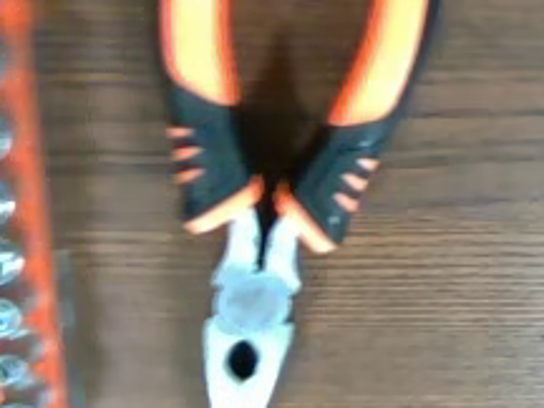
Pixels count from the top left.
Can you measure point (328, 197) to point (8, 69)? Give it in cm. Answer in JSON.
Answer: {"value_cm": 6.5}
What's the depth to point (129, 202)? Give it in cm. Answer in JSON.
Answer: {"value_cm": 18.8}
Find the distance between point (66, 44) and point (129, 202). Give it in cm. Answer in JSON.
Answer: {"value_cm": 3.6}
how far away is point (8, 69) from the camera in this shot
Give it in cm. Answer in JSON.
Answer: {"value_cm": 16.5}
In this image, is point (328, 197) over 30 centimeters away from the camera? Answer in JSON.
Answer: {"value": false}
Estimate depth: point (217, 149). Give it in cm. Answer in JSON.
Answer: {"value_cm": 16.5}
